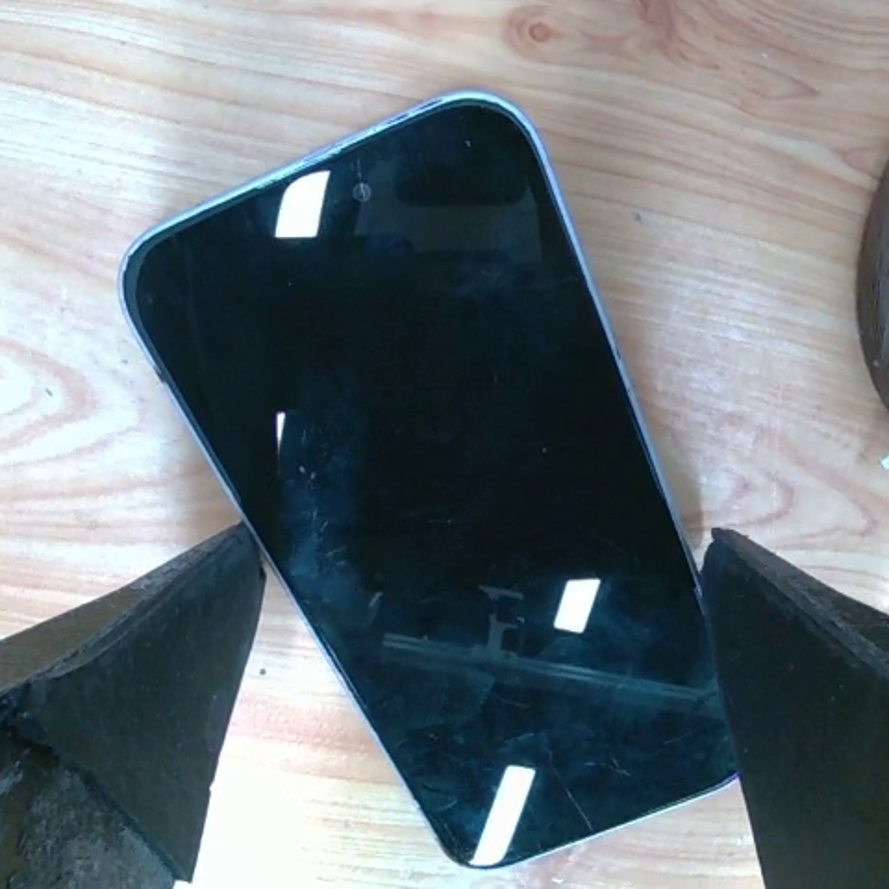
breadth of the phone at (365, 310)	7 cm
